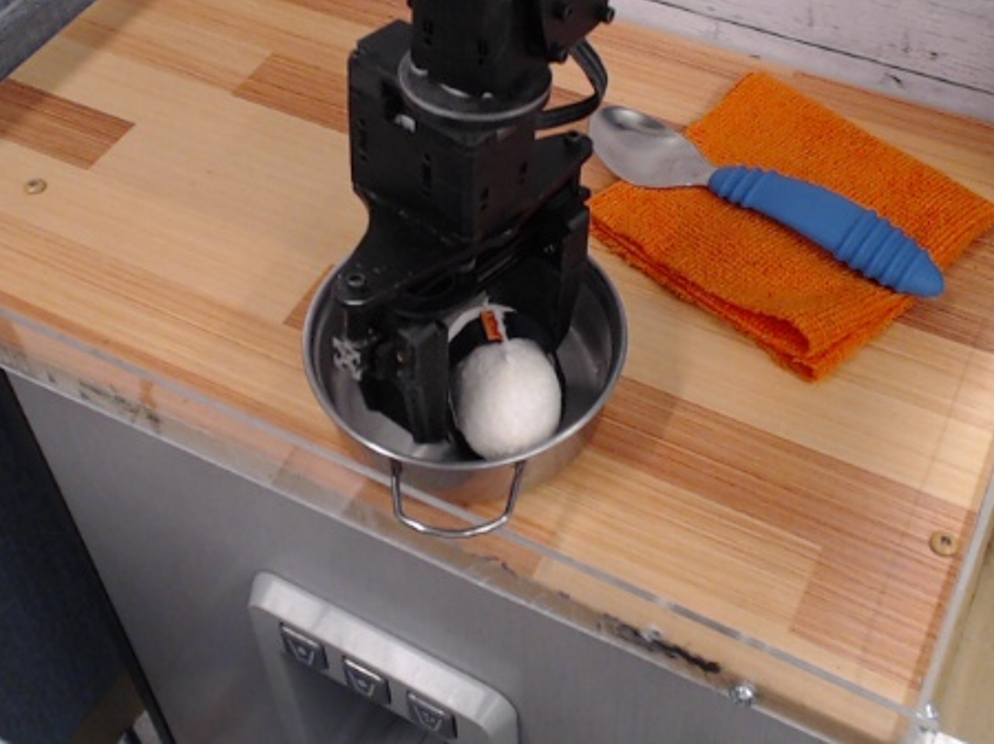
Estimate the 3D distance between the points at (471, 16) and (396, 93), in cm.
3.7
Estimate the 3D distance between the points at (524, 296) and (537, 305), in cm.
0.5
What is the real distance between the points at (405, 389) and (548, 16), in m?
0.113
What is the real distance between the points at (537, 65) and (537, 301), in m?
0.097
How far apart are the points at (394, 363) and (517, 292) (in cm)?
6.9
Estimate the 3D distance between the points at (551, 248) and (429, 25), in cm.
9.2
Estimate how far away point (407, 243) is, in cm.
36.4
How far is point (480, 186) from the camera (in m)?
0.355
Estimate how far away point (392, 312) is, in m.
0.358
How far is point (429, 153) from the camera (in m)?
0.358
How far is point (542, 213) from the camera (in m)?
0.406
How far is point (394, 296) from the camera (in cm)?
36.3
